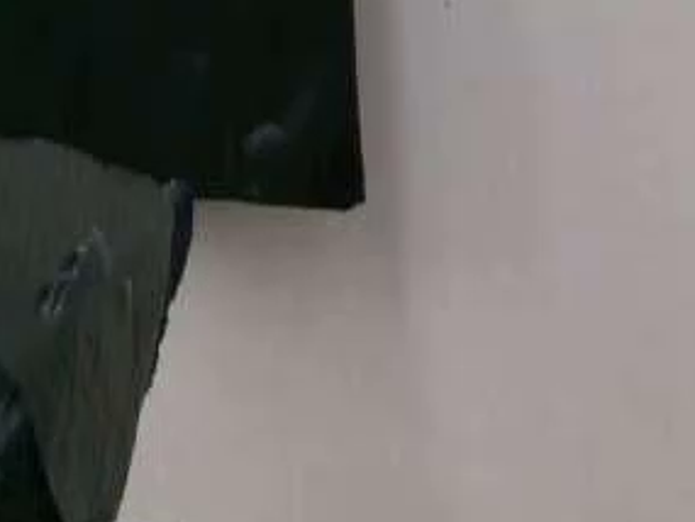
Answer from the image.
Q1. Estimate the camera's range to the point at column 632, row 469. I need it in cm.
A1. About 57.0 cm

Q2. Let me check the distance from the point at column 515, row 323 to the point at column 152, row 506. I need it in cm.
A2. About 30.7 cm

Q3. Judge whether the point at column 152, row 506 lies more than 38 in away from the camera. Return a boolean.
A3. False

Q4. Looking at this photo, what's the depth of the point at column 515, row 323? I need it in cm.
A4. About 56.3 cm

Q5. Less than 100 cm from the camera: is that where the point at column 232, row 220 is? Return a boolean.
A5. True

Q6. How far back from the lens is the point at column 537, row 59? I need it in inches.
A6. About 20.5 in

